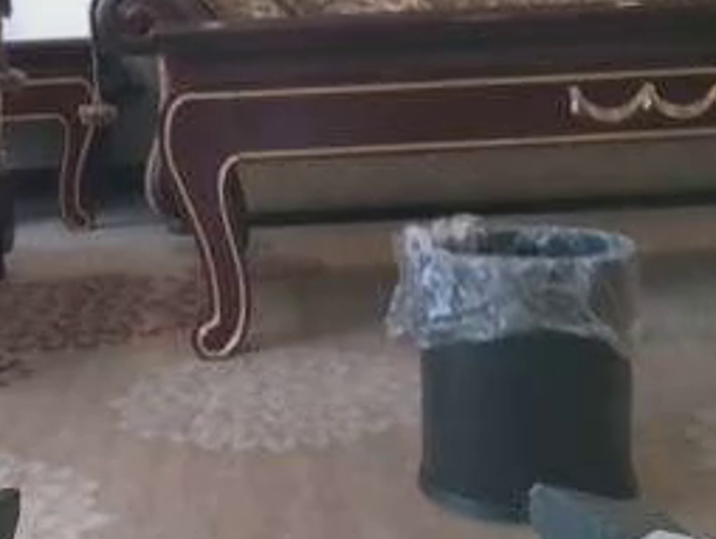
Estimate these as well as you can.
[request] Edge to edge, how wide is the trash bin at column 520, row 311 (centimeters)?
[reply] I'd put it at 19.8 centimeters.
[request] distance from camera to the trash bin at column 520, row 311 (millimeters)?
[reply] The depth is 1014 millimeters.
